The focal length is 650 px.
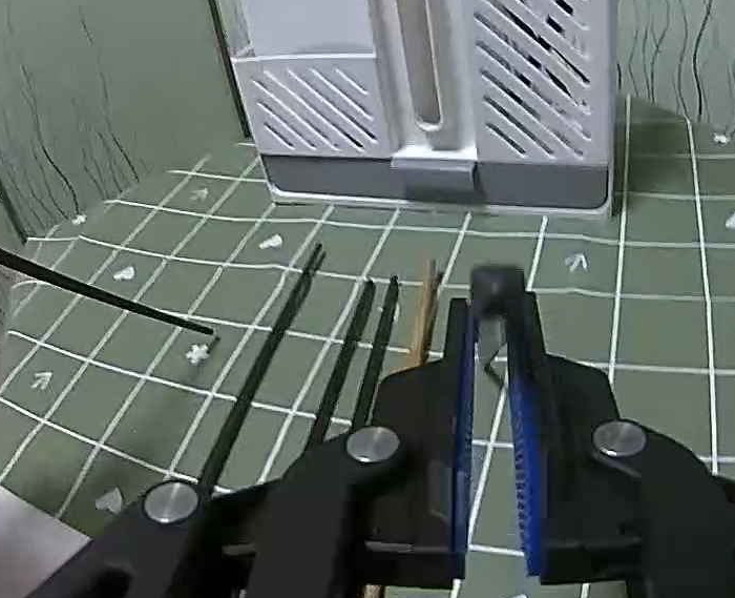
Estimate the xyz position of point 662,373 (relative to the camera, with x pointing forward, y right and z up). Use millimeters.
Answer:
(280, 135, -39)

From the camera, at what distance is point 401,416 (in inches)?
3.59

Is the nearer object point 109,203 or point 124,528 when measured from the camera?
point 124,528

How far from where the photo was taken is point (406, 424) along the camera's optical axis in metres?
0.089

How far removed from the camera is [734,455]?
0.781 feet

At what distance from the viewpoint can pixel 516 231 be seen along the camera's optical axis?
38.2cm

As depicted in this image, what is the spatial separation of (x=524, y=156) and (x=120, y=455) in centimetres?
28.2

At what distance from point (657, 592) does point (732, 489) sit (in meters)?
0.023

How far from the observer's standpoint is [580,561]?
0.067 m

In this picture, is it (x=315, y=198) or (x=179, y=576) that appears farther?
(x=315, y=198)

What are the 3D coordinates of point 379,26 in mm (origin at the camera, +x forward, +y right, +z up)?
(346, 4, 154)

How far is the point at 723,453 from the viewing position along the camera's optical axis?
0.789 ft

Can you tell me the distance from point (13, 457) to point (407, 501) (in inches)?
12.91

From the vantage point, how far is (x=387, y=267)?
1.249 feet

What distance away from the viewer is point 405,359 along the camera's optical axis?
0.325 metres

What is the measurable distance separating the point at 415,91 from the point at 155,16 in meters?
0.692

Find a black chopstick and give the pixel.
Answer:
(494, 301)

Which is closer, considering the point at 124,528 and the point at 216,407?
the point at 124,528
